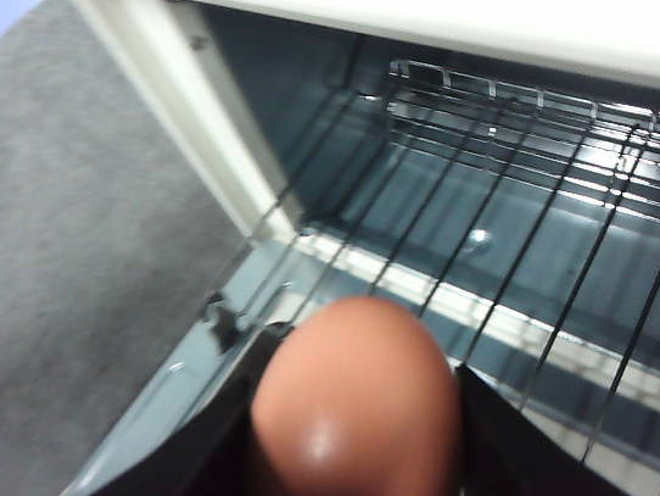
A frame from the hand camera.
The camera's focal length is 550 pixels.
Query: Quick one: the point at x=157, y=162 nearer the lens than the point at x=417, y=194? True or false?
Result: False
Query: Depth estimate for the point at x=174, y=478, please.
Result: Its depth is about 79 millimetres.
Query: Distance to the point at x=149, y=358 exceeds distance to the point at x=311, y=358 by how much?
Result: Estimated 229 millimetres.
